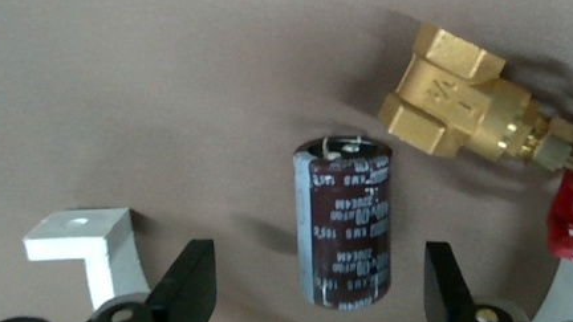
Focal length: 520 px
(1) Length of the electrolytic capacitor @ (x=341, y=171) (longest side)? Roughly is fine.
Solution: approx. 5 cm
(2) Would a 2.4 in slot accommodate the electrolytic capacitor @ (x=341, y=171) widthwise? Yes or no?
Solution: yes
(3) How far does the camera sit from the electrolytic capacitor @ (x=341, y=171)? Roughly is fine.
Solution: approx. 15 cm
